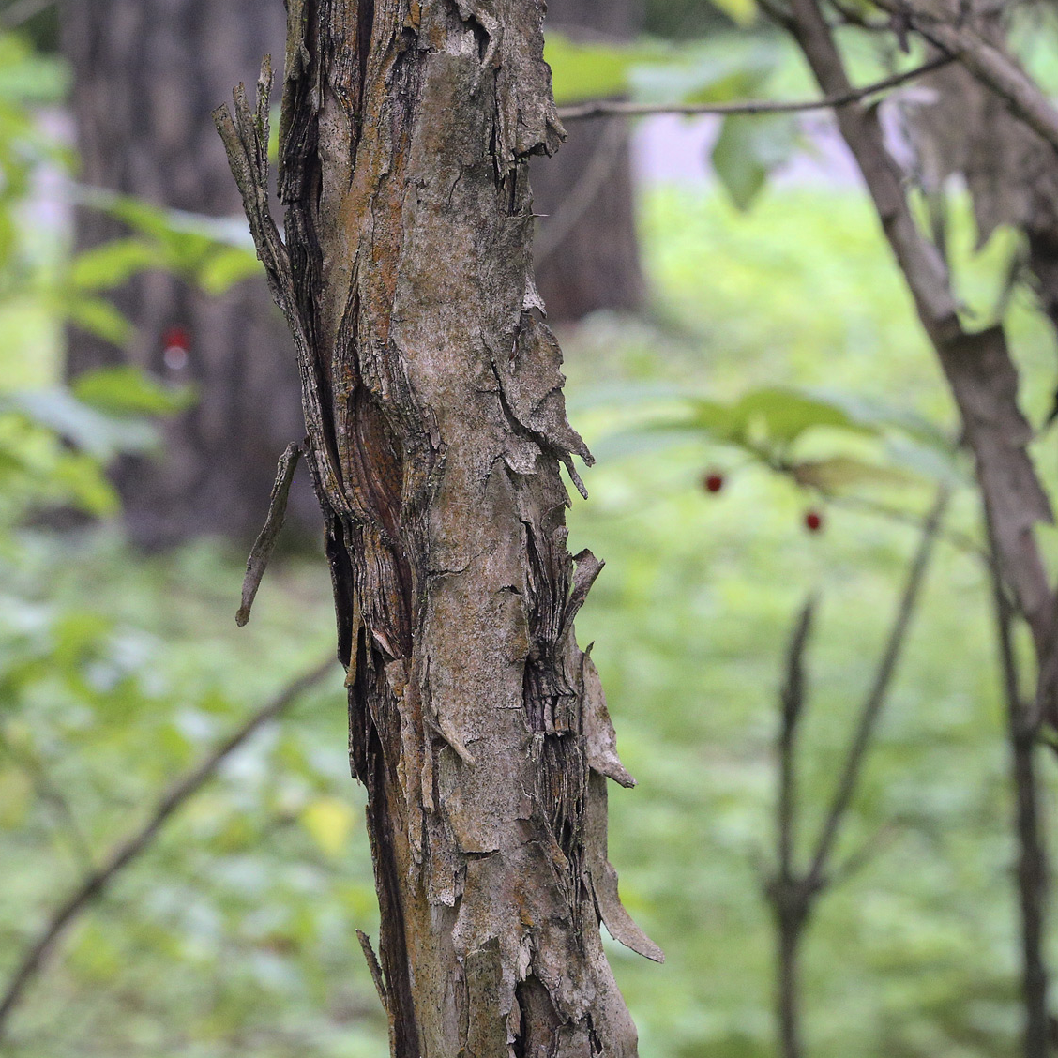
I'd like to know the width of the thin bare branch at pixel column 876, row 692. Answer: 6mm
